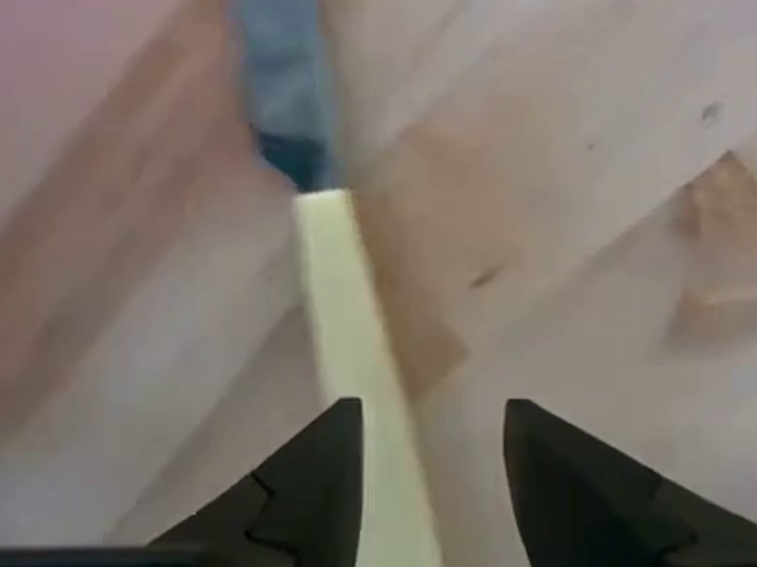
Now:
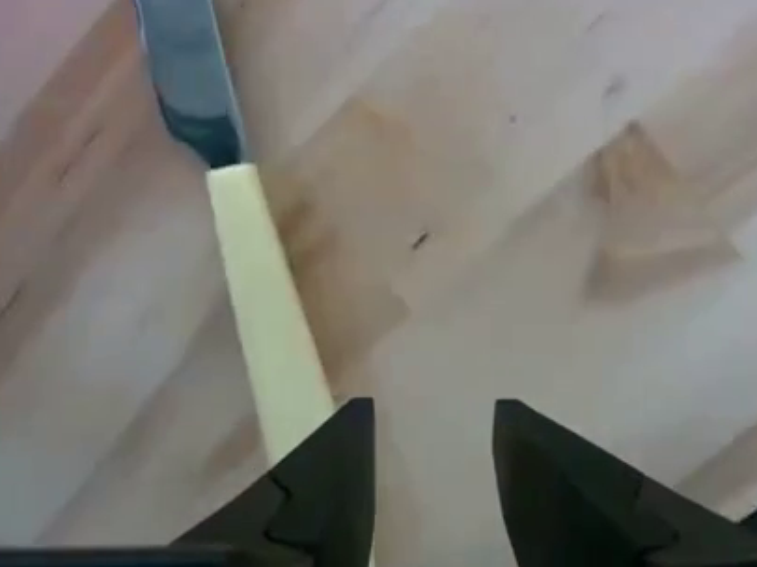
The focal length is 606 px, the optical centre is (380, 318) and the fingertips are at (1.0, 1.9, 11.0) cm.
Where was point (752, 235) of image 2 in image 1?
out of view
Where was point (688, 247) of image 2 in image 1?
out of view
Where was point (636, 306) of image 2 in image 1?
[725, 356]
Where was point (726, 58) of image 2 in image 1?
out of view
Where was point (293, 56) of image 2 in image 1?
[360, 74]
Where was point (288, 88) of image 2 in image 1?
[353, 108]
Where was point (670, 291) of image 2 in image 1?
out of view
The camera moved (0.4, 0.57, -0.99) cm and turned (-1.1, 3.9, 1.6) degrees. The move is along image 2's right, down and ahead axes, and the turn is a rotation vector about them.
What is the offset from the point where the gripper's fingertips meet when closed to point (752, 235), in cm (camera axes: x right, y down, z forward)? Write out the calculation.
In image 1: out of view, so can't triangulate
Depth by eye ≈ 13.1 cm
Right of the camera = (x − centre x) × depth ÷ focal length = (752 − 380) × 13.1 ÷ 606 = 8.0 cm
Down from the camera = (y − centre y) × depth ÷ focal length = (235 − 318) × 13.1 ÷ 606 = -1.8 cm
From the fingertips = (right, down, depth) − fingertips = (8.0, -1.8, 13.1) − (1.0, 1.9, 11.0) = (7.0, -3.7, 2.1) cm
Between the fingers? no
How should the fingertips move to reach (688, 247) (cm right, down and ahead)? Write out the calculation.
In image 1: out of view, so can't triangulate
Depth by eye ≈ 13.3 cm
Right of the camera = (x − centre x) × depth ÷ focal length = (688 − 380) × 13.3 ÷ 606 = 6.8 cm
Down from the camera = (y − centre y) × depth ÷ focal length = (247 − 318) × 13.3 ÷ 606 = -1.6 cm
From the fingertips = (right, down, depth) − fingertips = (6.8, -1.6, 13.3) − (1.0, 1.9, 11.0) = (5.8, -3.5, 2.3) cm
Between the fingers? no
